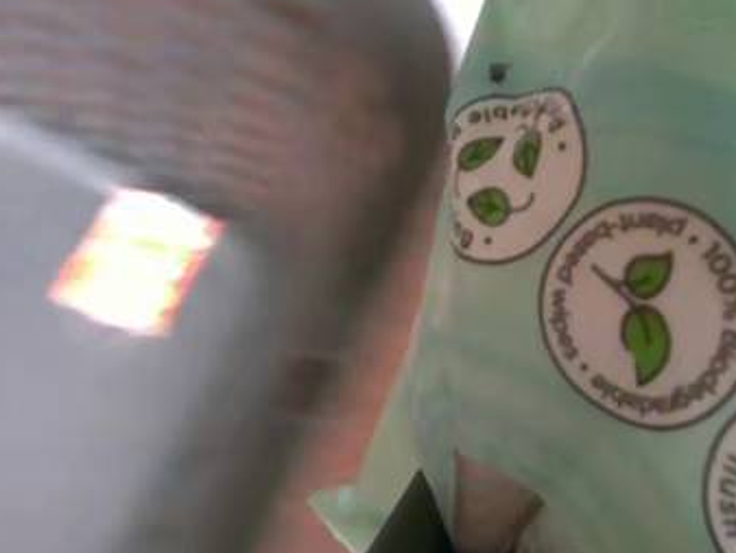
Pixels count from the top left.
From the viewpoint of this photo, the surface at 55,331 is 43.6 cm away.
The 3D distance between the surface at 36,147 and the surface at 553,283 comes to 44.5 cm.
From the surface at 108,394 to the surface at 208,121 it is 16.5 cm.
The Euclidean distance from the surface at 55,331 to the surface at 219,466 measures 12.0 cm.
The range from the camera to the surface at 73,160 is 46.2 cm.
The scene depth at the surface at 553,283 is 8.1 cm.
